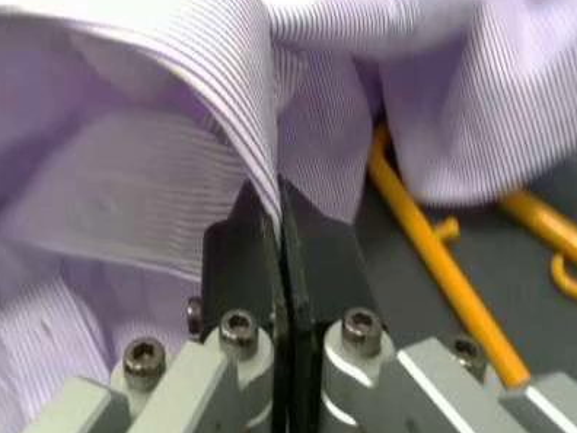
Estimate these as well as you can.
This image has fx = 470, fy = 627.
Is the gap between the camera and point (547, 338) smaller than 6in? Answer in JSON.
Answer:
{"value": false}
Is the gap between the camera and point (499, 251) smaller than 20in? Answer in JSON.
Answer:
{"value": true}
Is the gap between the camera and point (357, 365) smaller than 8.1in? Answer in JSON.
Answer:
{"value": true}
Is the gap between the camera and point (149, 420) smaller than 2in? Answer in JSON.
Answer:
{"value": false}
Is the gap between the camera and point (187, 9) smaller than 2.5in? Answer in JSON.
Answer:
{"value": false}
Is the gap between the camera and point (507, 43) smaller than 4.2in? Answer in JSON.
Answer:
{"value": false}
